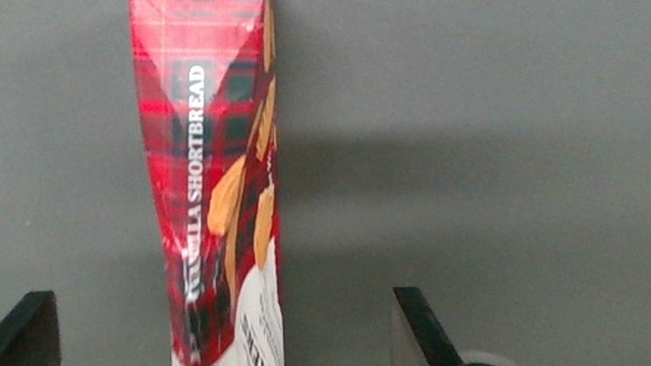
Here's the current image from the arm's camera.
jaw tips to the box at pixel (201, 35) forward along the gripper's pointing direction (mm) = 14
